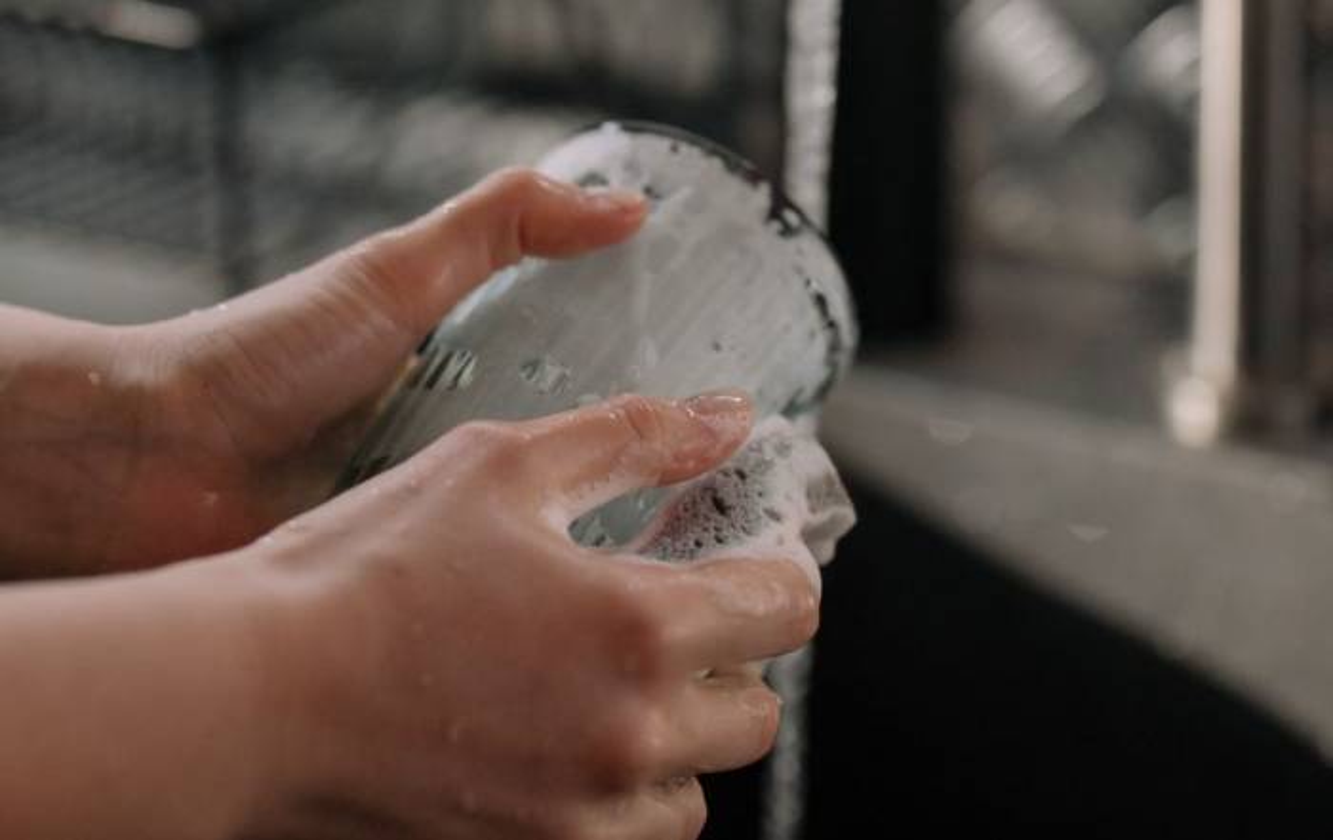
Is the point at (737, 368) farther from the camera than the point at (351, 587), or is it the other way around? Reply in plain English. I'd go with the point at (737, 368).
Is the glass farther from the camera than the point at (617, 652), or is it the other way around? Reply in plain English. I'd go with the glass.
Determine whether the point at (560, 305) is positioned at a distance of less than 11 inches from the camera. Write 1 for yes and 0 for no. 0
